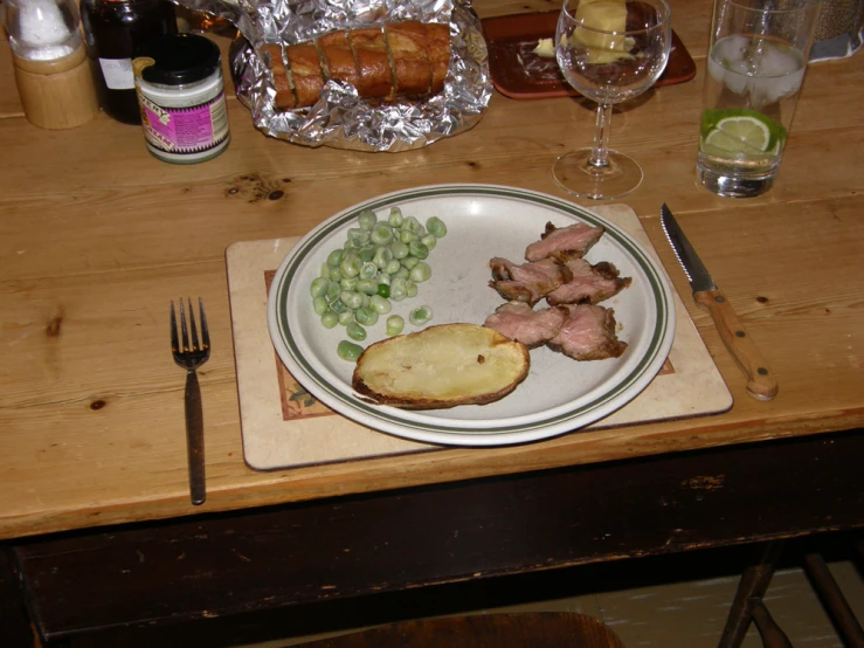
physical length of the placemat at column 345, row 440 = 31.1cm
true length of the bread crust at column 363, row 62 = 14.1cm
the placemat at column 345, row 440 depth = 88.0cm
shallower of the red tray at column 544, row 71 and the white plate at column 475, row 301 = The white plate
the red tray at column 544, row 71 max extent = 17.6cm
